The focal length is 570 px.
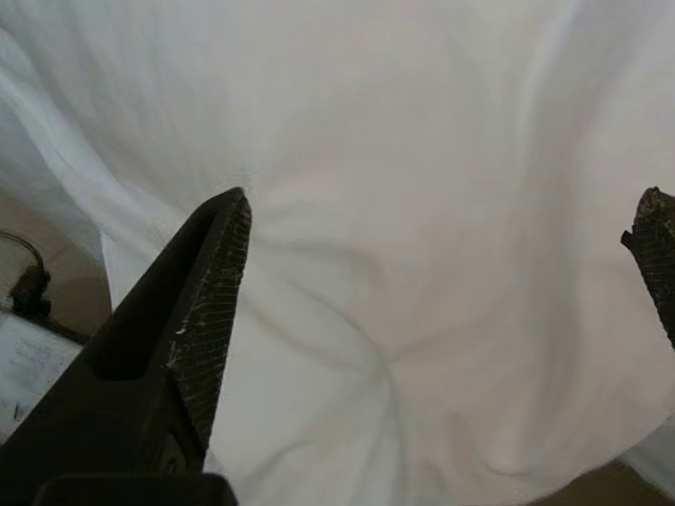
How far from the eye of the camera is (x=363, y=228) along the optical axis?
0.873 ft

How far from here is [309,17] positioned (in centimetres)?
29.0

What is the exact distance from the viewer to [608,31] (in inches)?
8.68

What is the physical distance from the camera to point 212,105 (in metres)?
0.323

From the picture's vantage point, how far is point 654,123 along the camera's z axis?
0.713ft

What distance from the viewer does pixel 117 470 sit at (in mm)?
68

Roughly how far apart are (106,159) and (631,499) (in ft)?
1.286

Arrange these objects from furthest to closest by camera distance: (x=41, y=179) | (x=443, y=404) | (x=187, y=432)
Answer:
1. (x=41, y=179)
2. (x=443, y=404)
3. (x=187, y=432)

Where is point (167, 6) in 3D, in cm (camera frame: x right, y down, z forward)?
(-9.0, -13.3, 31.4)

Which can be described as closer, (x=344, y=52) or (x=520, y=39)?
(x=520, y=39)

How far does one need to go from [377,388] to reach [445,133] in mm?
131

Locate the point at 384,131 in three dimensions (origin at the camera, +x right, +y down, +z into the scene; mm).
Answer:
(21, -54, 252)

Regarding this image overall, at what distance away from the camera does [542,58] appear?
0.748ft

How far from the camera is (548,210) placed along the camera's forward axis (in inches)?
9.22

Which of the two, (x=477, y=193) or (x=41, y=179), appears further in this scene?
(x=41, y=179)

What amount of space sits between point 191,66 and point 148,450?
0.931 feet

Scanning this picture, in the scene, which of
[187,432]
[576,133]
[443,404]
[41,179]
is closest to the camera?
[187,432]

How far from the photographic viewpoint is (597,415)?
0.254m

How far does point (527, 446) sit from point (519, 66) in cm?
17.9

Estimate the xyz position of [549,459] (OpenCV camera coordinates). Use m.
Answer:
(0.103, 0.101, 0.273)

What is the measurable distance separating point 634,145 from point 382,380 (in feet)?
0.526

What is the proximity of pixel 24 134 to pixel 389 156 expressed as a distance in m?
0.334

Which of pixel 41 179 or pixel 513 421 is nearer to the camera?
pixel 513 421
